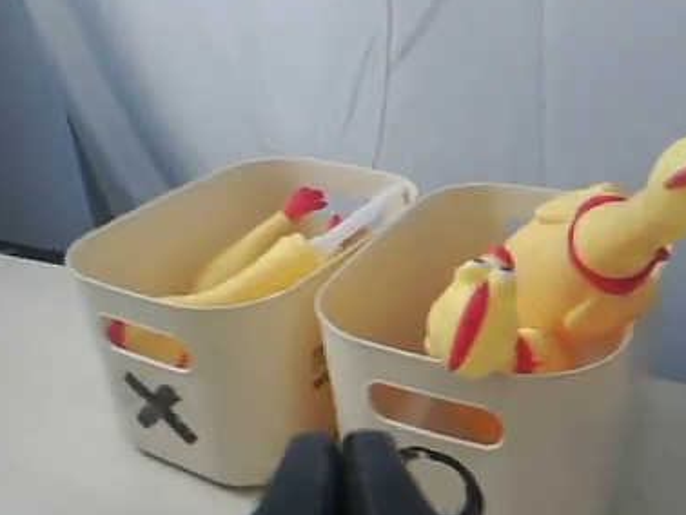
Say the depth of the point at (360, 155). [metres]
About 0.896 m

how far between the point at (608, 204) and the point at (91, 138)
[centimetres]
About 88.3 cm

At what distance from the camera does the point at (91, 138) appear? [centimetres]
About 118.6 cm

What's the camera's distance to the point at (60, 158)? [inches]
About 51.2 in

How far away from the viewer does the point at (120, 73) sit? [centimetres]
About 104.8 cm

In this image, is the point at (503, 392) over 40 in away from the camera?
No

